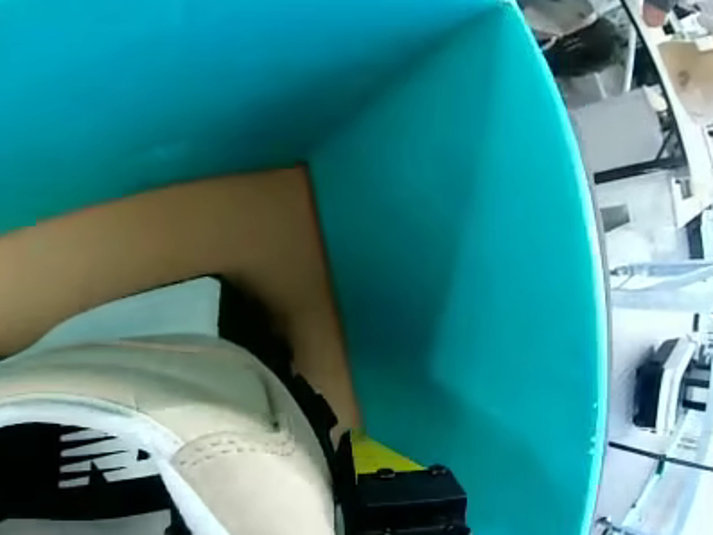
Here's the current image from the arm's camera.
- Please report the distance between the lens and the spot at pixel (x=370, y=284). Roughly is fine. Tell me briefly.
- From the viewpoint of this photo, the spot at pixel (x=370, y=284) is 16cm away.
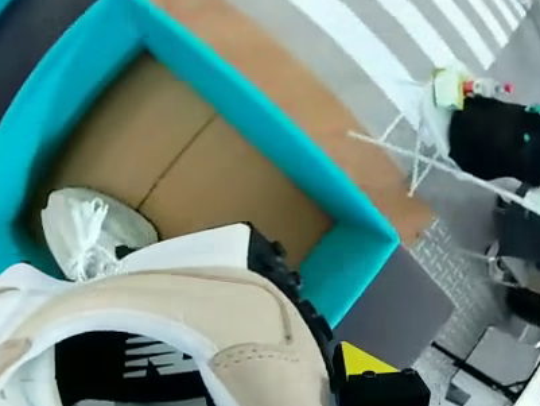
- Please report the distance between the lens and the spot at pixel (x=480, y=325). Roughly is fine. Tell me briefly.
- From the viewpoint of this photo, the spot at pixel (x=480, y=325) is 145cm away.
